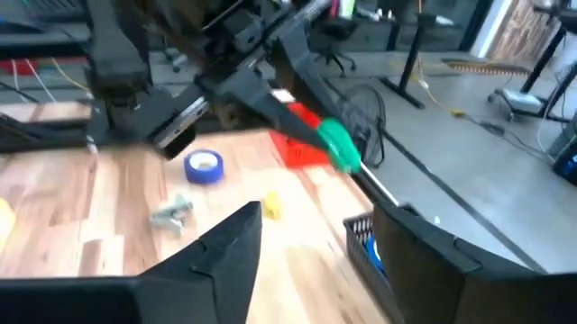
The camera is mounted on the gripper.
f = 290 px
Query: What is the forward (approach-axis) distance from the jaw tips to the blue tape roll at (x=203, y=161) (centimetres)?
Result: About 35.3 centimetres.
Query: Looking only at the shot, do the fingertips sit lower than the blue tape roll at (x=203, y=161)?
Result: Yes.
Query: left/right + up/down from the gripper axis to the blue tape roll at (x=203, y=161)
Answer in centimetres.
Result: Left: 16.0 centimetres and down: 11.2 centimetres.
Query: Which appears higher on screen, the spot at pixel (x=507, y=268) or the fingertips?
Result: The fingertips.
